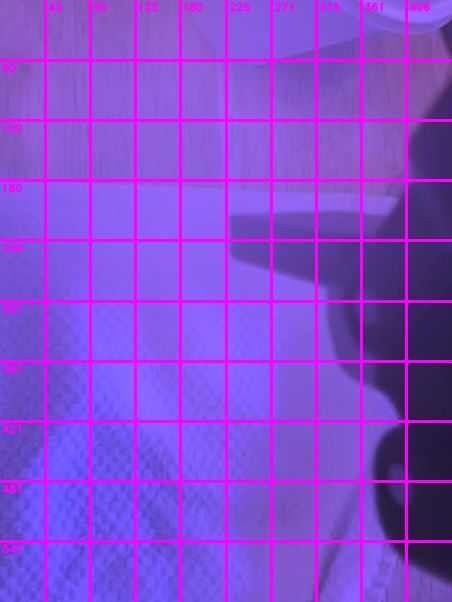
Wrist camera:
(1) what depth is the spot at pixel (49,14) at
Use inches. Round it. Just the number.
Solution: 16
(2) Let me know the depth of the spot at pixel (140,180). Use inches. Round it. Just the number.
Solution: 16
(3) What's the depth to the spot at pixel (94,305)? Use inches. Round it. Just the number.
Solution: 16
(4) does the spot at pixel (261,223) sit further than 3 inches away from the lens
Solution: yep
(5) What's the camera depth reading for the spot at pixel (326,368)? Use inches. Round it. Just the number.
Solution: 18
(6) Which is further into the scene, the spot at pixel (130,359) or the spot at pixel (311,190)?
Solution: spot at pixel (311,190)
